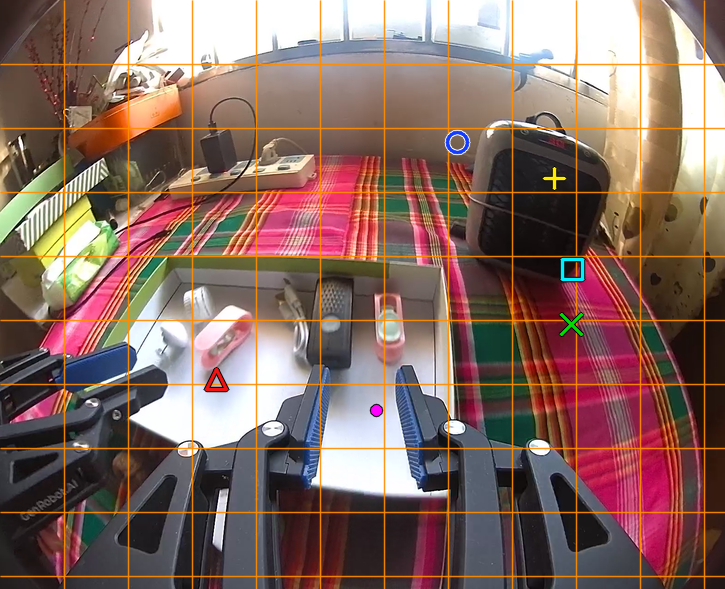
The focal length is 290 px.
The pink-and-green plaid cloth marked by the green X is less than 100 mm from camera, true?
no

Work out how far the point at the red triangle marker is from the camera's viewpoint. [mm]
The point at the red triangle marker sits about 172 mm away.

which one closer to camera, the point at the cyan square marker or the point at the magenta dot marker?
I'd say the point at the magenta dot marker.

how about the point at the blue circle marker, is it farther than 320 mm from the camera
yes

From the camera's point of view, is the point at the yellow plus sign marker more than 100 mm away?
yes

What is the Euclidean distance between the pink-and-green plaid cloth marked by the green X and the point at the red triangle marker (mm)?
It comes to 285 mm.

